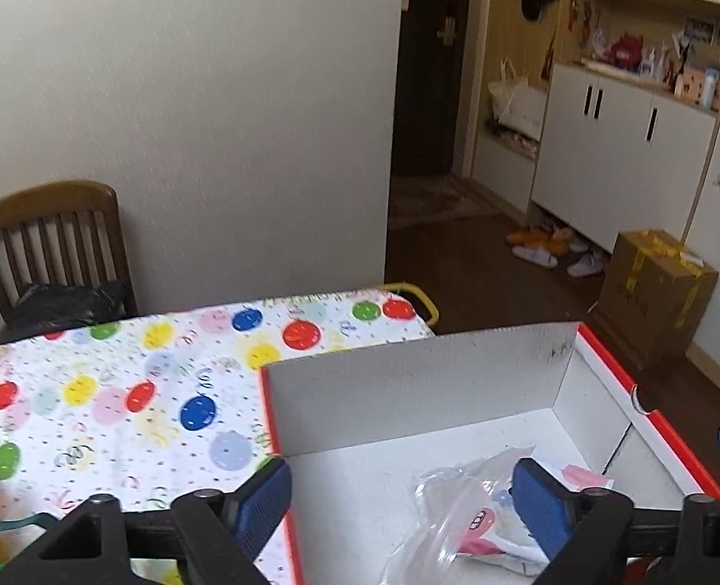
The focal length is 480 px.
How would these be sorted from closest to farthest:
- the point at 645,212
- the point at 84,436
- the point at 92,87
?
the point at 84,436
the point at 92,87
the point at 645,212

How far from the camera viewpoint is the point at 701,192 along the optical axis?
146.5cm

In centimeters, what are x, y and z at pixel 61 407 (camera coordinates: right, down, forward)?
(-32.2, 11.0, 43.2)

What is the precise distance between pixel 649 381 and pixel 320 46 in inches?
61.08

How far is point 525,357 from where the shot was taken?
1.310 feet

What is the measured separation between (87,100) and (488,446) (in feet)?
3.599

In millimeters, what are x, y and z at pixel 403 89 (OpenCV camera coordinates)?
(239, -1242, 2753)

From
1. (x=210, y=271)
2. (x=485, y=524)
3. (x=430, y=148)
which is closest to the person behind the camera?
(x=485, y=524)

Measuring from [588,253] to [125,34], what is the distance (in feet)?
7.221

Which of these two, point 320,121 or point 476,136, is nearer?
point 320,121

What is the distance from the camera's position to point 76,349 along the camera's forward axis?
1.674ft

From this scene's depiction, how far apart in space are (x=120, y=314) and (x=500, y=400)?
947mm

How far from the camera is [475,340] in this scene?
37.8 centimetres

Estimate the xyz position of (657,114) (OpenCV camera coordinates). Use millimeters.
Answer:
(1172, -767, 1588)

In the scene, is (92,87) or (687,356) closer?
(92,87)

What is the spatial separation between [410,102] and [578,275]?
1469mm

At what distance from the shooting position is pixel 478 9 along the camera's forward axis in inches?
98.27

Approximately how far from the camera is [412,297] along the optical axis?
59.84 inches

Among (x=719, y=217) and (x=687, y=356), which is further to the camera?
(x=687, y=356)

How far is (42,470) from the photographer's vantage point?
363 mm

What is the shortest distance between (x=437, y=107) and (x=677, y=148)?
1.653m

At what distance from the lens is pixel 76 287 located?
3.471 ft

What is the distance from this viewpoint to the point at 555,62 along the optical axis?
6.881 ft
